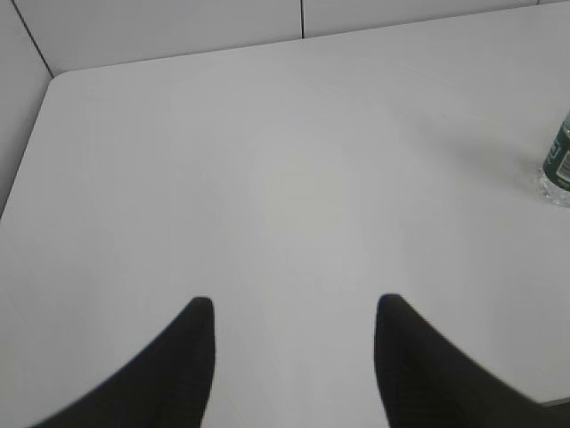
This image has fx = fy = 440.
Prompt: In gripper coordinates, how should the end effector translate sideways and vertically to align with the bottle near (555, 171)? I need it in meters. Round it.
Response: right: 0.26 meters, down: 0.05 meters

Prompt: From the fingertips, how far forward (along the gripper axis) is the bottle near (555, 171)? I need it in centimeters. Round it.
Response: 32 centimeters

